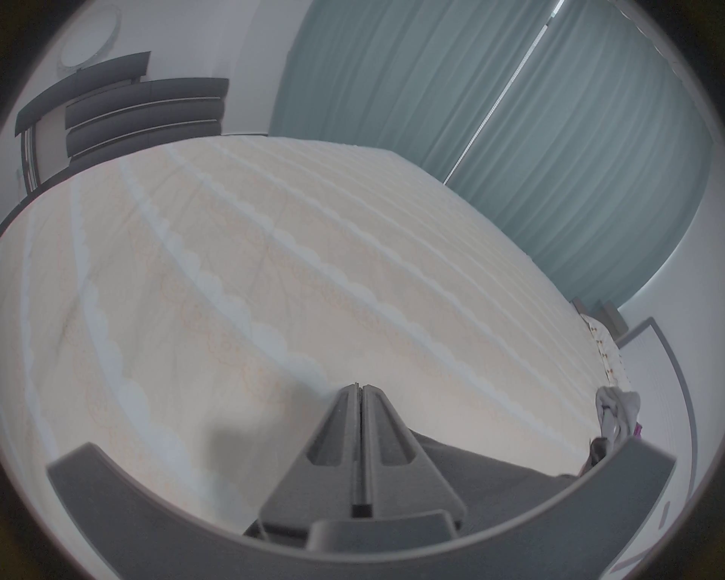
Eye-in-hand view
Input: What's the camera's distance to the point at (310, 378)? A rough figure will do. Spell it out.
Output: Ten centimetres
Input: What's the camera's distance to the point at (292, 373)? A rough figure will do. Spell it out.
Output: Ten centimetres
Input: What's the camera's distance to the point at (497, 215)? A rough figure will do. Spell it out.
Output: One hundred six centimetres
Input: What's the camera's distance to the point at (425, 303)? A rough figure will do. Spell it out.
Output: Eighteen centimetres
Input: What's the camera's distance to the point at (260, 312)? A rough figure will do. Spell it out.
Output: Eleven centimetres
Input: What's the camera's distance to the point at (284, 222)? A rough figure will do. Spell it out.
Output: Seventeen centimetres
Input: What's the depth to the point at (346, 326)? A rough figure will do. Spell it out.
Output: Thirteen centimetres
